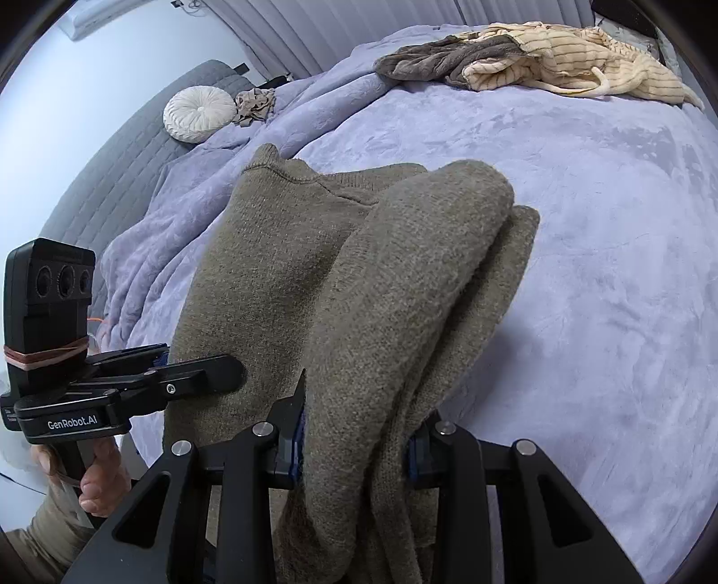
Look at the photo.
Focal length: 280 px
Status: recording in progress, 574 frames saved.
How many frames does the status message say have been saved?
The status message says 574 frames have been saved.
What's the depth of the round white pillow located at x=198, y=115 in this frame in cm? Digits only.
89.2
What distance is the sweater located at x=382, y=292 from the camera at in cm? Digits only.
8.4
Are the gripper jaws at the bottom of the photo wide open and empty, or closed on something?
The jaws are closed on something, with fabric pinched between them.
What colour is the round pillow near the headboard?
The round pillow is white or cream.
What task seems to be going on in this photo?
Someone seems to be folding or handling a knitted garment over a bed using hand-held grippers.
